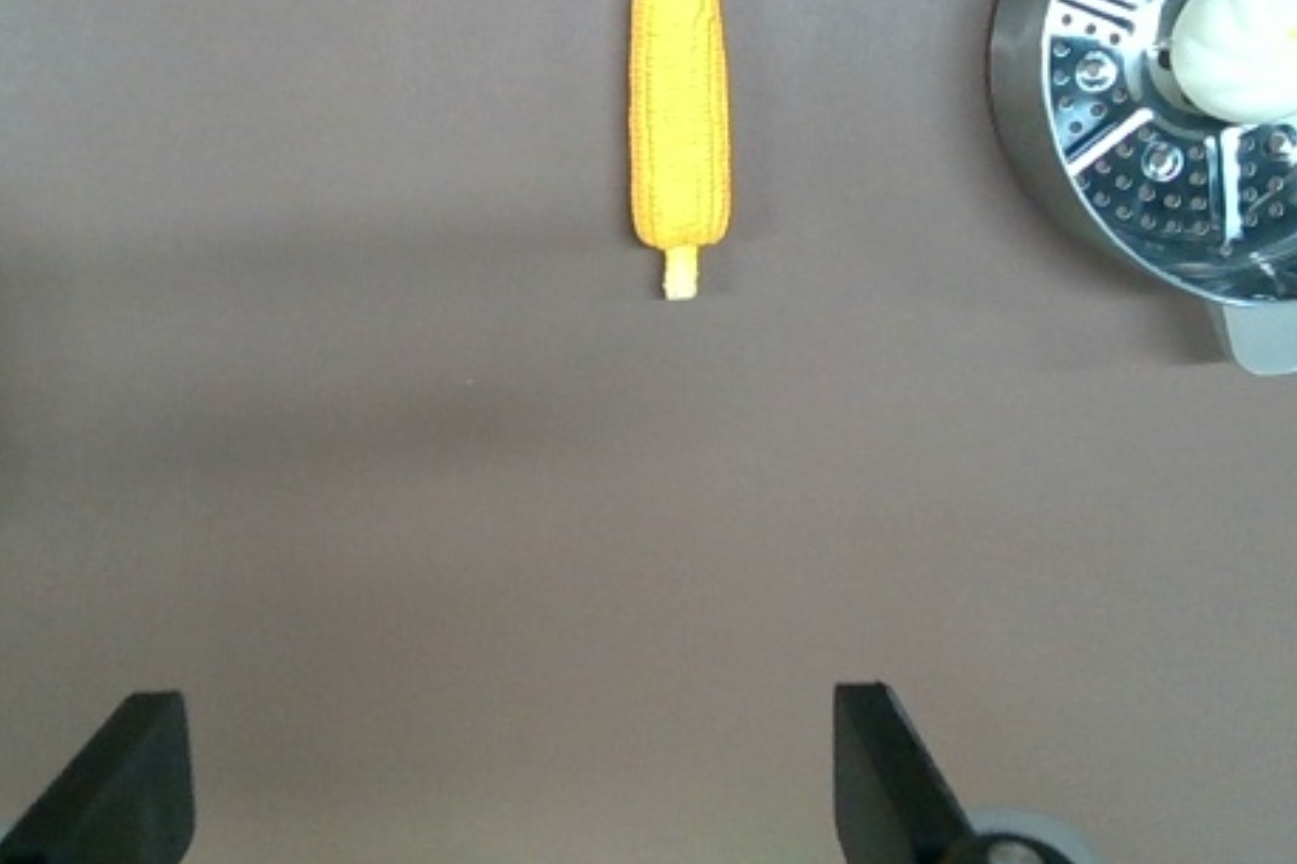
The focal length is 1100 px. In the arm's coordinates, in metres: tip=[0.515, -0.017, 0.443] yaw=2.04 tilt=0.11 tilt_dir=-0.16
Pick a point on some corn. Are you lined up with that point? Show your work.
Corn: at (678, 38)
Going straight down, the gripper lands at: (611, 248)
Error right in the picture ≈ 0.035 m
Error up in the picture ≈ 0.110 m
Picture right, in the arm's axes = (cos(yaw), sin(yaw)) = (cos(2.04), sin(2.04)) = (-0.452, 0.892)
Picture up, in the arm's axes = (-sin(yaw), cos(yaw)) = (-0.892, -0.452)
Move = error right × picture right + error up × picture up = 0.035 × (-0.452, 0.892) + 0.110 × (-0.892, -0.452) = (-0.114, -0.018) m
New position = tip + move = (0.515, -0.017) + (-0.114, -0.018) = (0.401, -0.035) m
Length of the move = √((-0.114)² + (-0.018)²) = 0.115 m
Lined up (within 0.02 m)? 0.115 ≥ 0.02, so no
